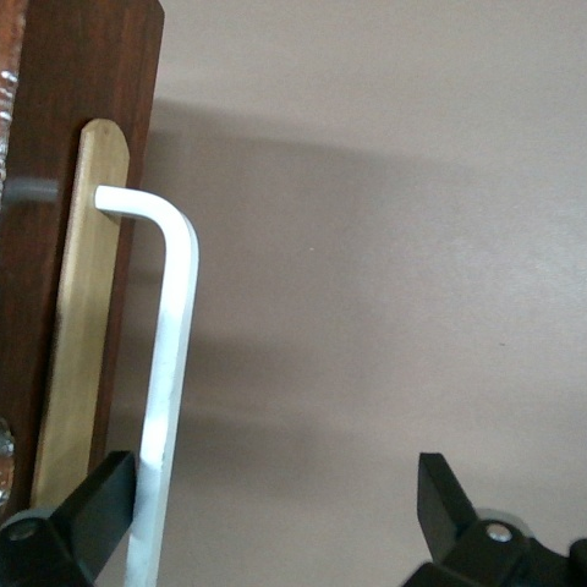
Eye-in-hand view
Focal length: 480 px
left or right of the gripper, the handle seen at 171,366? left
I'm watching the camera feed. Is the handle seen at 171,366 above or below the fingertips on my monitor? above
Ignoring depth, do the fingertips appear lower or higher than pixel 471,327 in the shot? lower
